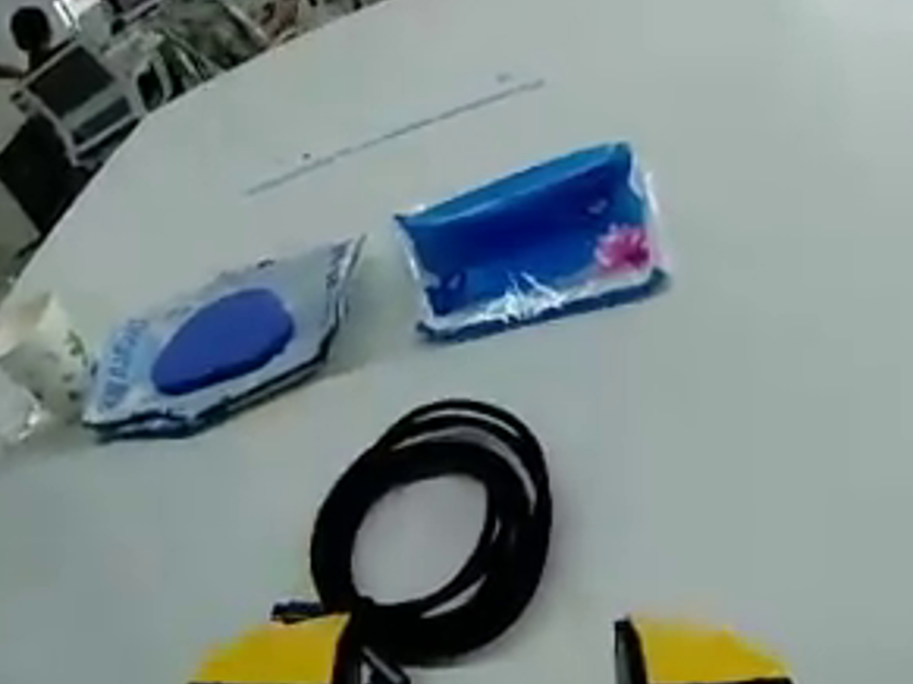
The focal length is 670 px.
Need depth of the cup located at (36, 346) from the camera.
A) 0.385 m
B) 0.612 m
A
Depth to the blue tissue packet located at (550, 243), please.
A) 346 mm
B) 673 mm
A
